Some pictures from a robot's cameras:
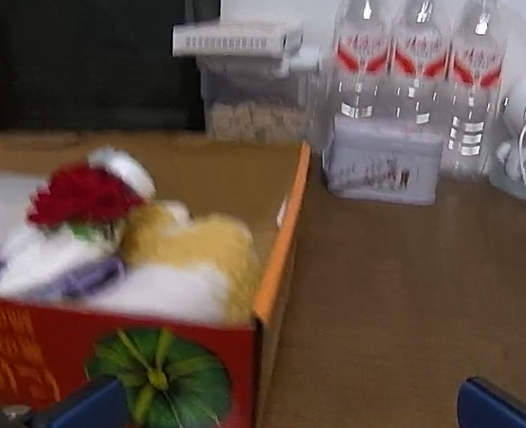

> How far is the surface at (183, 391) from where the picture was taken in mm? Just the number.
183
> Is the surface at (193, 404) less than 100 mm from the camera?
Nope.
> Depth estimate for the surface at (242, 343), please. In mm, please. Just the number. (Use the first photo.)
170
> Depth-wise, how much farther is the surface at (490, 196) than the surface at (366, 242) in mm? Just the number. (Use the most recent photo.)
114
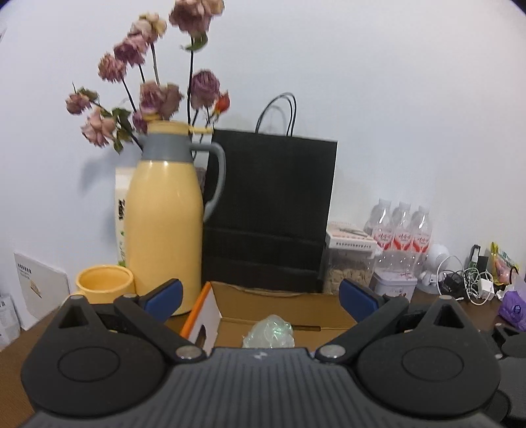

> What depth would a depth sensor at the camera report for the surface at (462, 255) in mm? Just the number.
594
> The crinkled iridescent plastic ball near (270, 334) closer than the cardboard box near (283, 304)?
Yep.
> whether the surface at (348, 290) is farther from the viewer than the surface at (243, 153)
Nope.
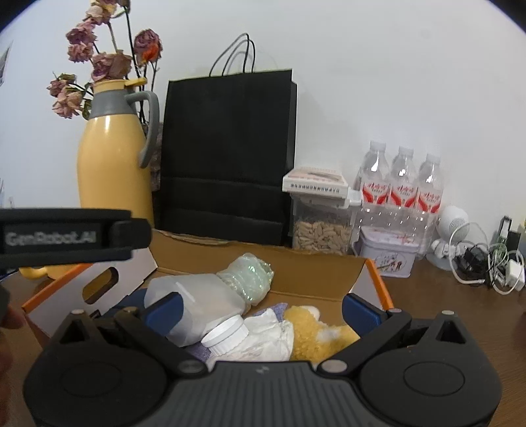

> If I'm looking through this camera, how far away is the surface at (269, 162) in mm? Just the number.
396
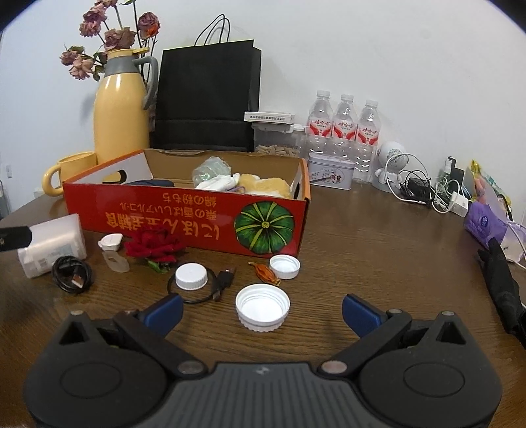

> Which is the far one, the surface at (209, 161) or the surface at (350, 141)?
surface at (350, 141)
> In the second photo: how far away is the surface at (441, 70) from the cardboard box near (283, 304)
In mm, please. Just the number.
793
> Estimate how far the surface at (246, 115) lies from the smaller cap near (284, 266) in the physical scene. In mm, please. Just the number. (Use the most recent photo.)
369
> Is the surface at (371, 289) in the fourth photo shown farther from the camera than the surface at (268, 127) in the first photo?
Nope.
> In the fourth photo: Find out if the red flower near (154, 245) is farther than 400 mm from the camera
Nope.
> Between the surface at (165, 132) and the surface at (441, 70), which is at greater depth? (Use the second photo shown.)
surface at (441, 70)
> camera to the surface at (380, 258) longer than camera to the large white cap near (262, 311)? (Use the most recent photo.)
Yep.
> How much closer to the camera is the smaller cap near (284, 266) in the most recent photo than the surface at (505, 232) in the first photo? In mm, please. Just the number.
187
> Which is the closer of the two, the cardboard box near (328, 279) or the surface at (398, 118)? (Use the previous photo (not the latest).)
cardboard box near (328, 279)
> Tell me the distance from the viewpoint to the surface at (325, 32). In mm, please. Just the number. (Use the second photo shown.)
502
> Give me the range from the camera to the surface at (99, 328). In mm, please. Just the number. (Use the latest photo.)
71
